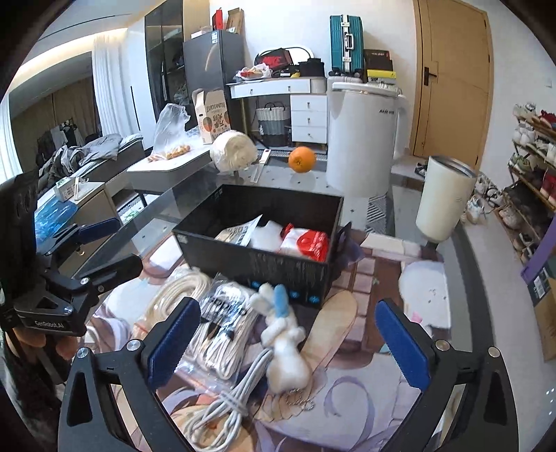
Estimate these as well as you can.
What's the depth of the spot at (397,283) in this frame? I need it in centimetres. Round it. It's roughly 24 cm from the lens.
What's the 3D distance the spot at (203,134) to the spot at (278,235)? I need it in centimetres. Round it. 115 cm or so.
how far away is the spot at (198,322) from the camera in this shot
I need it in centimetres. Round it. The spot at (198,322) sits about 10 cm away.
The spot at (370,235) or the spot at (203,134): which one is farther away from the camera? Probably the spot at (203,134).
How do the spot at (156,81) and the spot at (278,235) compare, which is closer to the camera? The spot at (278,235) is closer to the camera.
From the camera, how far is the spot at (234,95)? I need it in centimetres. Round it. The spot at (234,95) sits about 176 cm away.
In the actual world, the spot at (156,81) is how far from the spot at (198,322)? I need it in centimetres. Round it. 326 cm or so.
